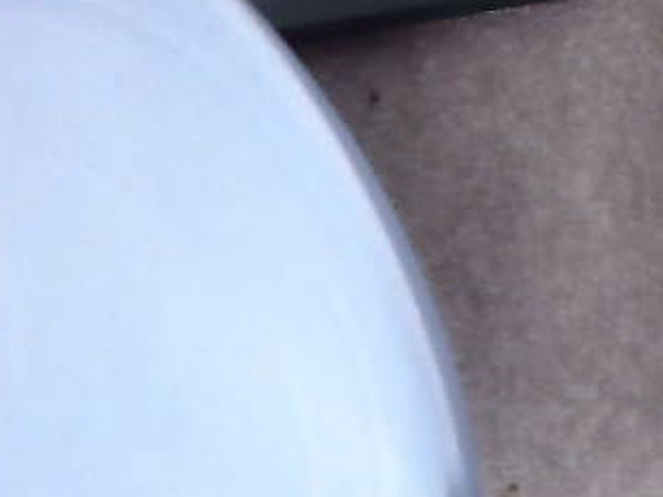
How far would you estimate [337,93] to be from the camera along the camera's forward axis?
291mm

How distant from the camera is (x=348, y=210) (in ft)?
0.375

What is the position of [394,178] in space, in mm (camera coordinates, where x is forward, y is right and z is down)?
(277, 18, -20)

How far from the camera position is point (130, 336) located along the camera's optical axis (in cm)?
17.9

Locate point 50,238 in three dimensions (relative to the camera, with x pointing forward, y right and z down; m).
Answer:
(0.184, -0.049, -0.001)

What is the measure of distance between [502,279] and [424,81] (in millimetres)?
61

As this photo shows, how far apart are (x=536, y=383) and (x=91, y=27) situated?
0.459ft

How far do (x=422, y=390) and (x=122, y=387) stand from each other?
0.273 feet

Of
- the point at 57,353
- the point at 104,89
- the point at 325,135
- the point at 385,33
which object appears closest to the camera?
the point at 325,135

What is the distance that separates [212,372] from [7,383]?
2.06 inches

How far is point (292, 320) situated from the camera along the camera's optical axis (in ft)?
0.510

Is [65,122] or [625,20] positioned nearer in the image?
[65,122]

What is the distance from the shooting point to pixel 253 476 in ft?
0.553

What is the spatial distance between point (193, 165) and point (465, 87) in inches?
4.99

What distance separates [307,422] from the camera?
159mm

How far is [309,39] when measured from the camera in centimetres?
29.8

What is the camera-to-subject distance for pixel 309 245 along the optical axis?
14.8 cm

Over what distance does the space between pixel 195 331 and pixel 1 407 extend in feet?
0.184

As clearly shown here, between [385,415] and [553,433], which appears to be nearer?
[385,415]

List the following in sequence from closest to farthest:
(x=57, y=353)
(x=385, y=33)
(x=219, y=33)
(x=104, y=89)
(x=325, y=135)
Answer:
(x=325, y=135) → (x=219, y=33) → (x=104, y=89) → (x=57, y=353) → (x=385, y=33)

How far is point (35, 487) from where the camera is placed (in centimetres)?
20.1

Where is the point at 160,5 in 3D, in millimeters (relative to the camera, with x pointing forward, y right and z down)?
(149, -24, -34)
